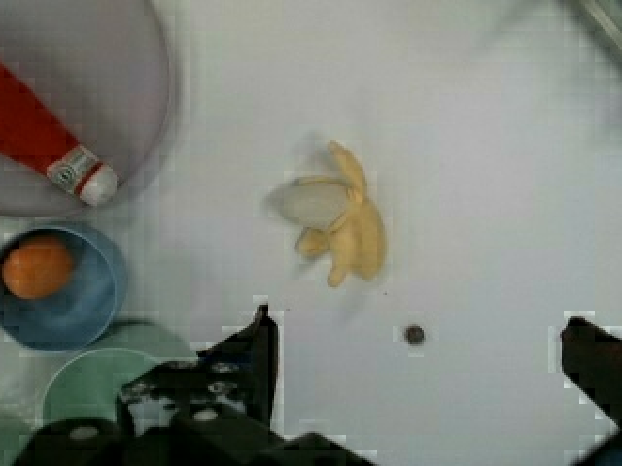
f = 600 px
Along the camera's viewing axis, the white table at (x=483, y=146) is 54.0 centimeters out.
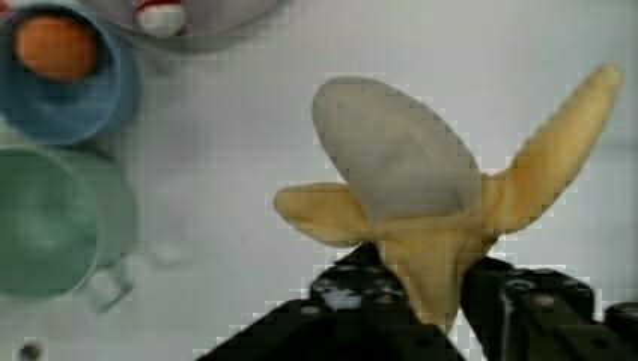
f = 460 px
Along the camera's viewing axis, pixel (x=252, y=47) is 39.0 centimeters out.
